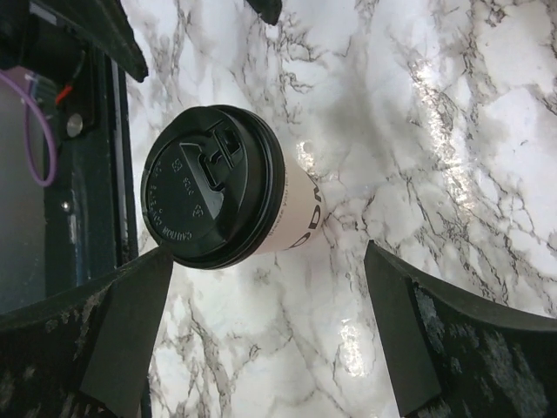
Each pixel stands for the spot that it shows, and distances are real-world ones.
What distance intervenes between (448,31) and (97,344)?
0.280 metres

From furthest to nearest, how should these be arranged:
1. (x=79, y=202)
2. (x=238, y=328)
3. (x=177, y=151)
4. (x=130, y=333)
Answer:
1. (x=79, y=202)
2. (x=238, y=328)
3. (x=177, y=151)
4. (x=130, y=333)

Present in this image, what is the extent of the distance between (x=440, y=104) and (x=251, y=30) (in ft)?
0.624

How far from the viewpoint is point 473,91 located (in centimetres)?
23.0

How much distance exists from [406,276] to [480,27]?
218 mm

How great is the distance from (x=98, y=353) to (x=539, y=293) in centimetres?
23.0

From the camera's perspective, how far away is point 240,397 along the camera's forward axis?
0.921 ft

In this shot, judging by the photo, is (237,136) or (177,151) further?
(177,151)

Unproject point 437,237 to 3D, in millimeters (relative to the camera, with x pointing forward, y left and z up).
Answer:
(229, -105, -18)

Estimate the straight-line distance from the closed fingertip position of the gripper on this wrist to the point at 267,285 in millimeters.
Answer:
140

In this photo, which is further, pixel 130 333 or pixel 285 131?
pixel 285 131

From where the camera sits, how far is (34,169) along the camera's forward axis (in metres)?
0.453

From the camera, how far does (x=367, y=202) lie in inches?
9.99

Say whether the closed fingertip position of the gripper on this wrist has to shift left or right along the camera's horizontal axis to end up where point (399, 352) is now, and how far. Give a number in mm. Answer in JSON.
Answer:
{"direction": "right", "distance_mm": 44}

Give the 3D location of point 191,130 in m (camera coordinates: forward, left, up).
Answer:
(0.179, 0.047, 0.042)

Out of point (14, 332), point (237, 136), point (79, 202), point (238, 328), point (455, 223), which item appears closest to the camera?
point (14, 332)

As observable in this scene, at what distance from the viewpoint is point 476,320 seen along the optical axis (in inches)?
2.78

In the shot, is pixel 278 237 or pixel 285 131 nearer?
pixel 278 237

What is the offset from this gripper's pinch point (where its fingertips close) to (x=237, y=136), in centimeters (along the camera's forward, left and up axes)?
(1.4, 1.5, 5.5)

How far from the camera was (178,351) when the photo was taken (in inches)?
12.43

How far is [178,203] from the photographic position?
0.592 ft

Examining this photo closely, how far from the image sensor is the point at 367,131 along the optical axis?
0.854ft

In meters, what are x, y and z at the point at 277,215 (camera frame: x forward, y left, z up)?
(0.169, 0.002, -0.002)

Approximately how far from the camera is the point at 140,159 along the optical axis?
0.372 meters

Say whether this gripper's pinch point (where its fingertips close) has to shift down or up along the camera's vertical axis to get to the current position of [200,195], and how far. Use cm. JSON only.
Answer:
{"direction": "up", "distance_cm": 2.7}

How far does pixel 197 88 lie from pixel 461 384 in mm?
342

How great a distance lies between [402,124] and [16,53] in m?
0.413
